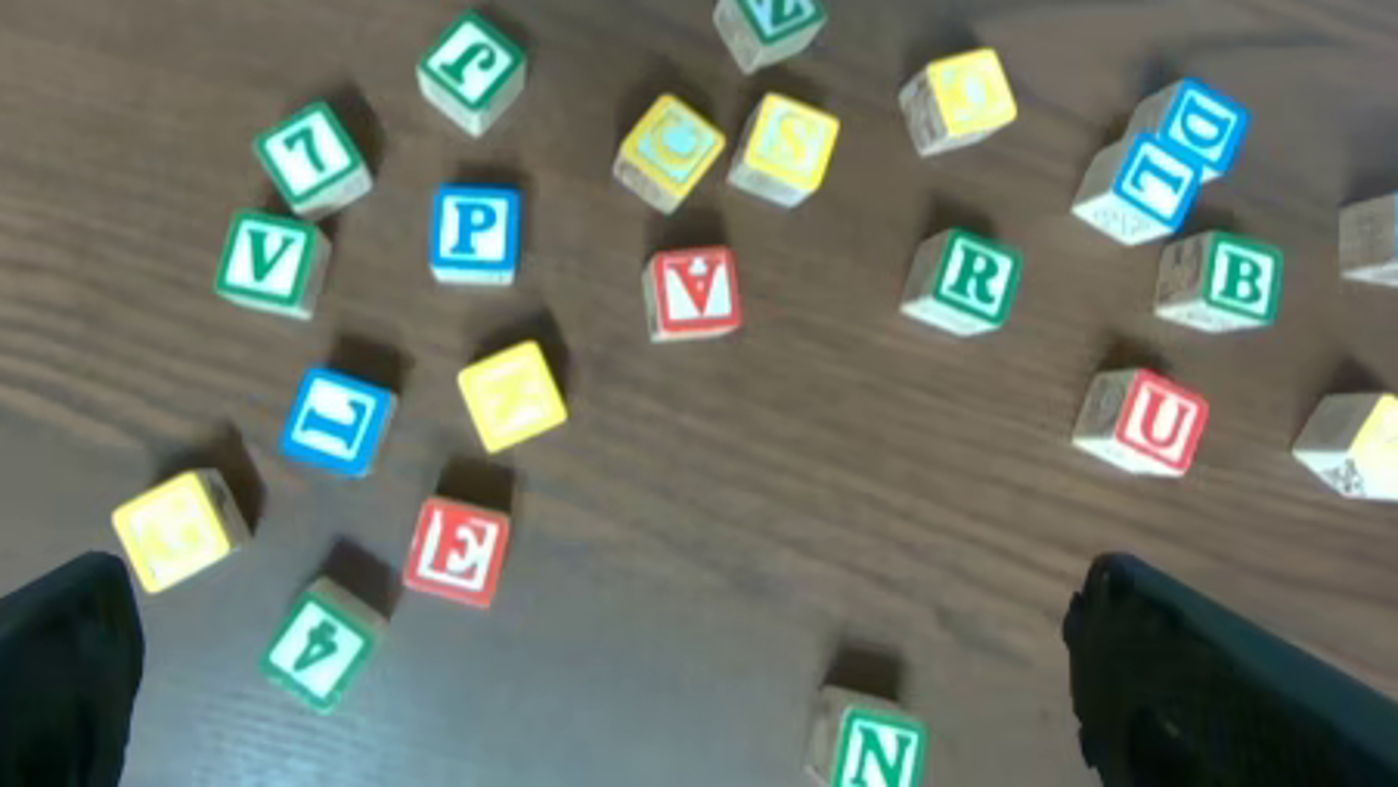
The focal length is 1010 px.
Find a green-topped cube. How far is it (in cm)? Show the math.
Position in the image: (475, 60)
Edge pixels: (443, 109), (504, 35)
Size in pixels = sqrt((504 - 443)**2 + (109 - 35)**2) = 96 px
Real size ~ 3.6 cm
Depth = focal length * real size / size in pixels = 1010 * 3.6 / 96 = 37.9 cm
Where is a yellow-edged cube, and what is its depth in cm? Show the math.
Position in the image: (791, 131)
Edge pixels: (767, 197), (802, 104)
Size in pixels = sqrt((802 - 767)**2 + (197 - 104)**2) = 99 px
Real size ~ 3.7 cm
Depth = focal length * real size / size in pixels = 1010 * 3.7 / 99 = 37.7 cm
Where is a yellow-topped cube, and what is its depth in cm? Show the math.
Position in the image: (509, 391)
Edge pixels: (494, 354), (529, 437)
Size in pixels = sqrt((529 - 494)**2 + (437 - 354)**2) = 90 px
Real size ~ 3.1 cm
Depth = focal length * real size / size in pixels = 1010 * 3.1 / 90 = 34.8 cm
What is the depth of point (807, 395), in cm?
39.0
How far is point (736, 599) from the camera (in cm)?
37.4
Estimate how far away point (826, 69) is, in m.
0.41
